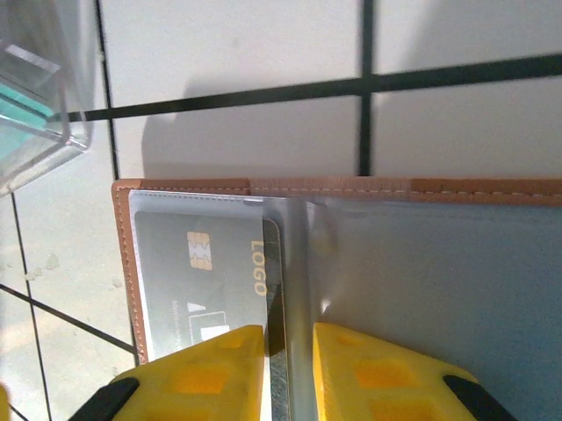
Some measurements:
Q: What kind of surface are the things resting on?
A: White tiles with dark grout lines
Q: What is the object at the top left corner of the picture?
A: A clear plastic container
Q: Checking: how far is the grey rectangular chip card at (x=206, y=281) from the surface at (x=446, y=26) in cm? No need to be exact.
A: 9
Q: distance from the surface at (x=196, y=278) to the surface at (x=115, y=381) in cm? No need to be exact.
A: 4
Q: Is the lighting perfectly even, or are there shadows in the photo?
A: There are shadows
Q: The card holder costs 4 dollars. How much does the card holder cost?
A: The card holder costs 4 dollars.
